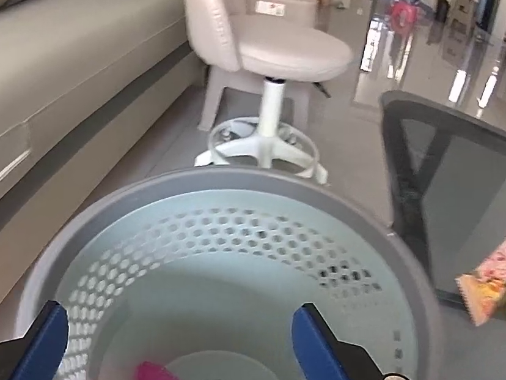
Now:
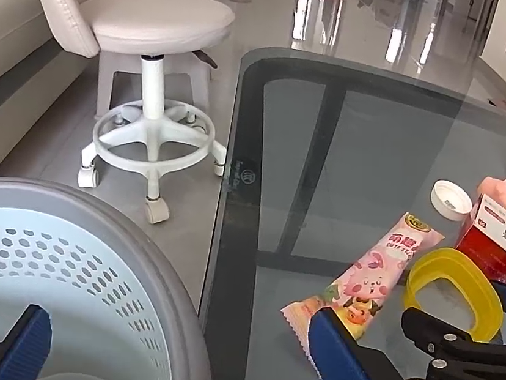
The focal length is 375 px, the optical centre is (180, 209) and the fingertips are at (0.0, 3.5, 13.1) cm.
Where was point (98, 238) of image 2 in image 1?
[340, 222]
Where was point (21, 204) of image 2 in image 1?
[263, 188]
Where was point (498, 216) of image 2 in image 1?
out of view
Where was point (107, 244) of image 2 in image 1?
[350, 227]
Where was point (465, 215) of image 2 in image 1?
out of view
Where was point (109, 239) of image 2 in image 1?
[354, 223]
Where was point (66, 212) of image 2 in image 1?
[310, 198]
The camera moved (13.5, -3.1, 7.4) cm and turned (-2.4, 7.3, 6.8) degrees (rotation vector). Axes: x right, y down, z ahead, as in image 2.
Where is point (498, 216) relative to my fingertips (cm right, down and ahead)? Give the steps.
Same point in image 1: out of view, so can't triangulate
Depth by eye ~ 20.4 cm
Right of the camera ~ 23.6 cm
Down from the camera ~ 0.5 cm
From the fingertips = (right, down, depth) - fingertips = (23.6, 0.5, 20.4) - (0.0, 3.5, 13.1) = (23.6, -3.0, 7.3) cm
Between the fingers? no
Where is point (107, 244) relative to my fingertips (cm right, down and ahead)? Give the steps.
Same point in image 1: (350, 227)
Lens distortion: too large to triangulate
Depth by eye ~ 20.4 cm
Right of the camera = (x - centre x) * depth / focal length = (107 - 180) * 20.4 / 375 = -4.0 cm
Down from the camera = (y - centre y) * depth / focal length = (244 - 209) * 20.4 / 375 = 1.9 cm
From the fingertips = (right, down, depth) - fingertips = (-4.0, 1.9, 20.4) - (0.0, 3.5, 13.1) = (-4.0, -1.6, 7.3) cm
Between the fingers? no
